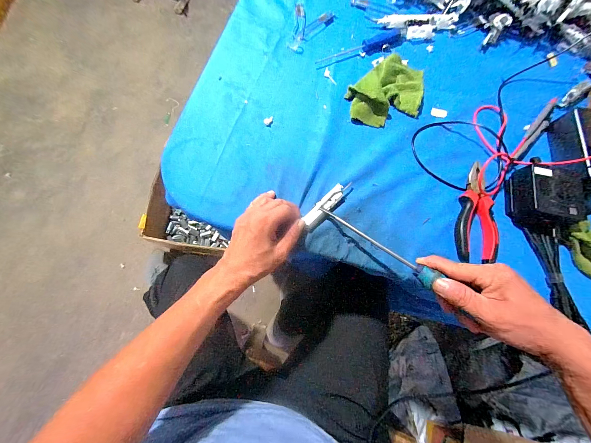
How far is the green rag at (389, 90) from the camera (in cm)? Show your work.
Opposite edges: (345, 94), (424, 94)
Physical span ≈ 13.3 cm
Span in pixels = 424 − 345 = 79 px
Focal length ≈ 250 px
Depth = focal length × physical span ÷ span in pixels = 250 × 13.3 ÷ 79 = 42.1 cm
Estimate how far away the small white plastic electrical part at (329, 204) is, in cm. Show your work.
Opposite edges: (306, 227), (350, 183)
Physical span ≈ 9.0 cm
Span in pixels = √((350 − 306)² + (227 − 183)²) = 62 px
Depth = focal length × physical span ÷ span in pixels = 250 × 9.0 ÷ 62 = 36.3 cm
